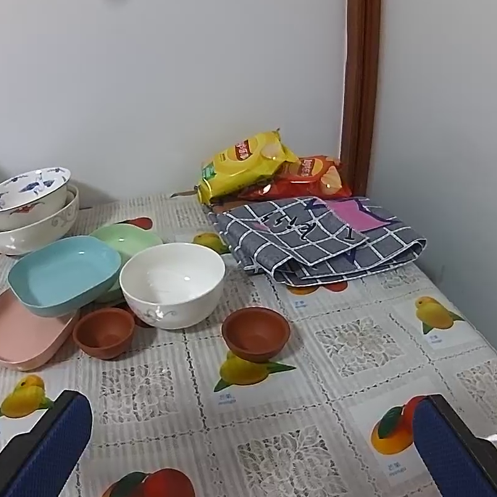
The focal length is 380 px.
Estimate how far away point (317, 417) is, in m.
0.34
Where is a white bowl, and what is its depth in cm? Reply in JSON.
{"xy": [174, 282], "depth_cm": 48.0}
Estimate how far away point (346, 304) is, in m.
0.47
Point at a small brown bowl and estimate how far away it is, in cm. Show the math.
Pixel: (256, 333)
Opposite edges: (225, 318), (283, 347)
Apparent size = √((283 - 225)² + (347 - 318)²) = 65 px
Physical size ≈ 6.9 cm
Depth = focal length · physical size / apparent size = 380 · 6.9 / 65 = 40.3 cm
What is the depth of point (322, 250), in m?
0.52
